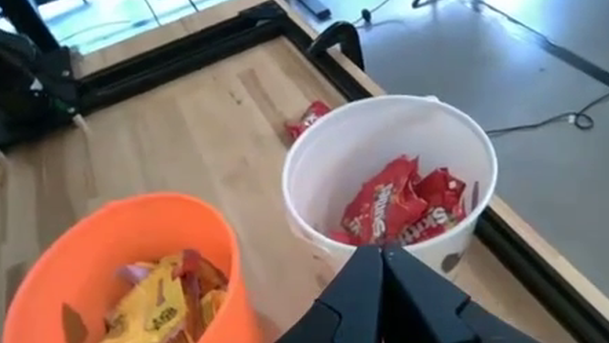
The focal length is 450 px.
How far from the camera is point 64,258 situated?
1.055ft

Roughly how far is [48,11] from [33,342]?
352.9 cm

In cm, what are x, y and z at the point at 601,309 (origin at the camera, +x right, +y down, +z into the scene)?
(21.3, 9.9, 29.9)

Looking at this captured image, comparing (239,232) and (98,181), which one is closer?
(239,232)

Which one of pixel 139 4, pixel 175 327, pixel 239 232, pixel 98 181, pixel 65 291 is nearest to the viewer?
pixel 175 327

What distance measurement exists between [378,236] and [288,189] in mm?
75

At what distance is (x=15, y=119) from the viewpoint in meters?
0.617

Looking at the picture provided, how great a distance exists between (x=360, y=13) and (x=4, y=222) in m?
2.225

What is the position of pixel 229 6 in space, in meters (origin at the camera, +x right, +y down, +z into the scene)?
(-0.123, -0.275, 0.766)

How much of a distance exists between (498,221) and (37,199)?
502 mm

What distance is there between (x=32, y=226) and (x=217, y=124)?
230 mm

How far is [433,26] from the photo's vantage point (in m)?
2.218

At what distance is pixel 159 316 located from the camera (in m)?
0.312

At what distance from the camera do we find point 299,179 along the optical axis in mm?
334

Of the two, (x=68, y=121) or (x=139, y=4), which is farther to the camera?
(x=139, y=4)

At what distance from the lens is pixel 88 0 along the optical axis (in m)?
3.227

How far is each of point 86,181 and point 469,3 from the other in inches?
89.26

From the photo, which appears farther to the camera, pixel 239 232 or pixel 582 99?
pixel 582 99

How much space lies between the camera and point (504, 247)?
0.352m

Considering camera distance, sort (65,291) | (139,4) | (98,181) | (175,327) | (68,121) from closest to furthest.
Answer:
(175,327), (65,291), (98,181), (68,121), (139,4)

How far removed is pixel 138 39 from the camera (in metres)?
0.754

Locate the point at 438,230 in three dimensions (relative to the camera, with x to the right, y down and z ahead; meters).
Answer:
(0.096, 0.042, 0.309)

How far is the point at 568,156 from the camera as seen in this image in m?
1.488
